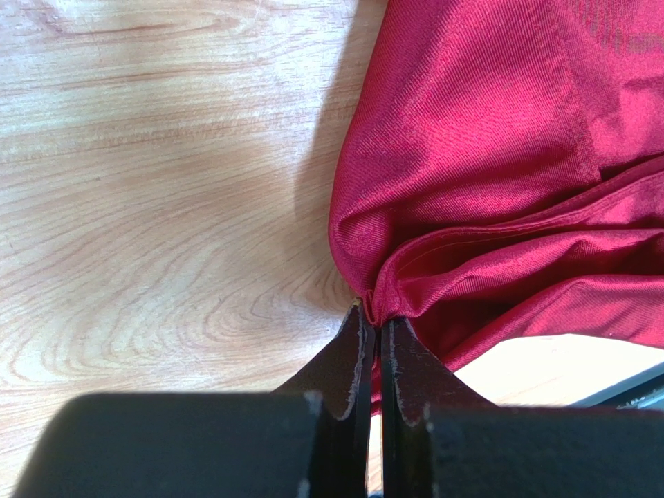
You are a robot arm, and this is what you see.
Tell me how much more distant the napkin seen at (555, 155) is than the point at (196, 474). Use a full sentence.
The distance from the camera to the napkin seen at (555, 155) exceeds that to the point at (196, 474) by 5.1 inches.
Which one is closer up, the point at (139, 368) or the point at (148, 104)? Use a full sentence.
Of the point at (148, 104) and the point at (139, 368), the one nearer the lens is the point at (148, 104).
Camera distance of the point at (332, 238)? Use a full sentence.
The z-distance from the camera to the point at (332, 238) is 5.6 inches.
